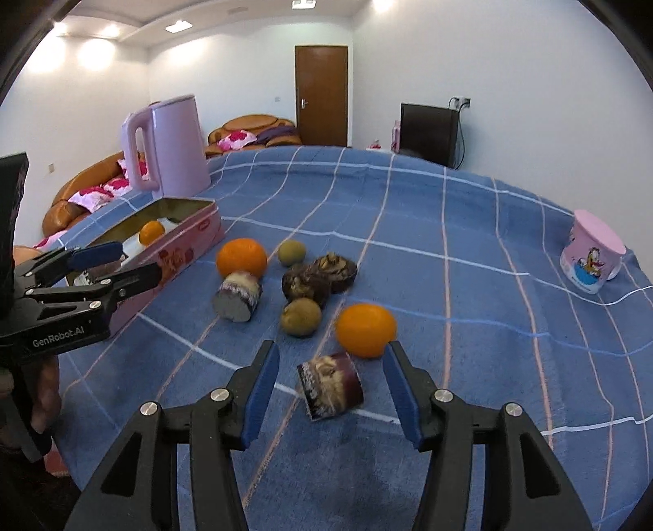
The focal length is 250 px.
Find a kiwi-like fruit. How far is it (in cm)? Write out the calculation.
Pixel: (300, 320)
Edge pixels: (282, 311), (319, 323)
Apparent size = √((319 - 282)² + (323 - 311)²) = 39 px
Real size ≈ 2.7 cm
Depth = focal length × real size / apparent size = 250 × 2.7 / 39 = 17.3 cm
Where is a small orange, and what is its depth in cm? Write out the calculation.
Pixel: (363, 327)
Edge pixels: (335, 330), (396, 330)
Apparent size = 396 - 335 = 61 px
Real size ≈ 3.9 cm
Depth = focal length × real size / apparent size = 250 × 3.9 / 61 = 16.0 cm
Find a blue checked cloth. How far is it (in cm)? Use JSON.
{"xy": [459, 253], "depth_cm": 26.1}
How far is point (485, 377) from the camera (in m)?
0.141
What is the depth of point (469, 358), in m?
0.154
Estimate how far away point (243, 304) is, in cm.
17.5
